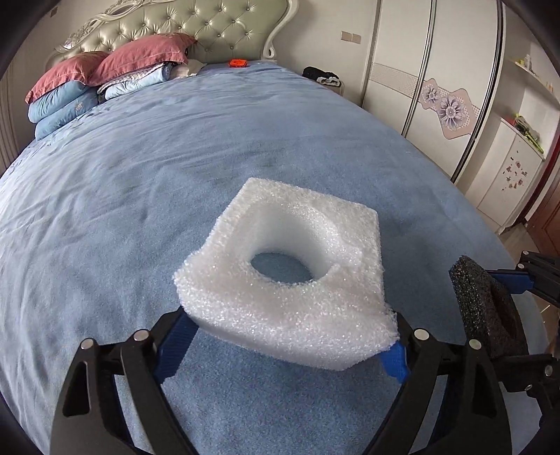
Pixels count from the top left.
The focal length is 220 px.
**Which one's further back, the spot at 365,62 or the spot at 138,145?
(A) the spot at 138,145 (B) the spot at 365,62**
B

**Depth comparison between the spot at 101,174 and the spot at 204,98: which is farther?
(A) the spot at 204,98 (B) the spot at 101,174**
A

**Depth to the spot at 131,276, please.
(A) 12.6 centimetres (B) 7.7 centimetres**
A

